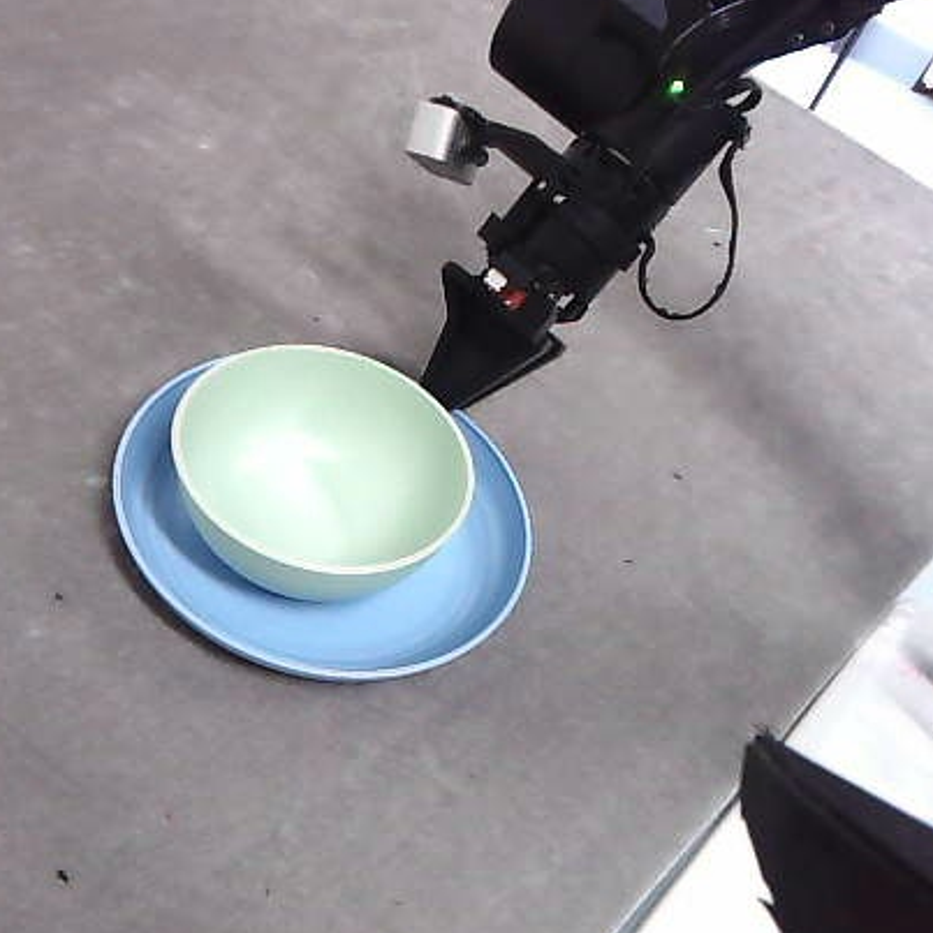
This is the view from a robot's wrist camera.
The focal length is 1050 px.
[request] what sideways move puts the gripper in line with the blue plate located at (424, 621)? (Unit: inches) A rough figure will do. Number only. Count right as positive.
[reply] 1
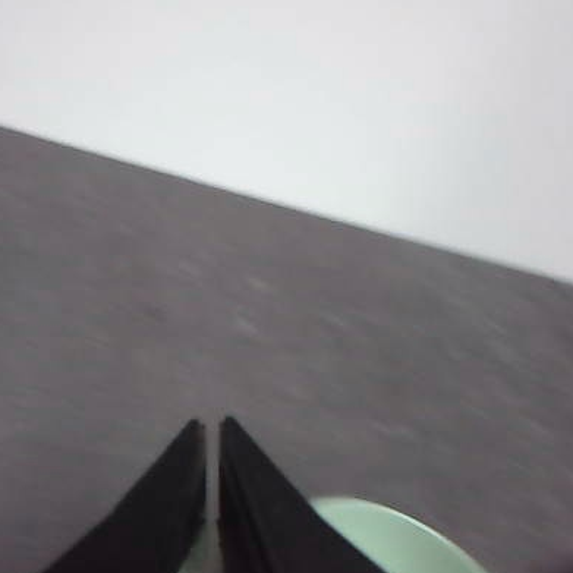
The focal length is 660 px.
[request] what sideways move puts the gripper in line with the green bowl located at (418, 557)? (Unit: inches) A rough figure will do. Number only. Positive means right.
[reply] 4
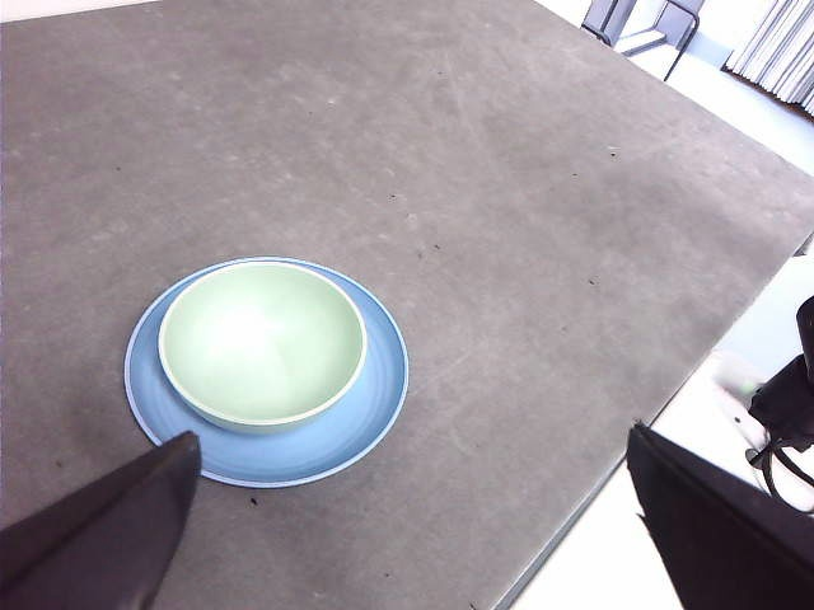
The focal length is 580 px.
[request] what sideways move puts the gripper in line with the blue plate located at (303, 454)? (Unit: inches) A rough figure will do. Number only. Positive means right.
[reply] -3
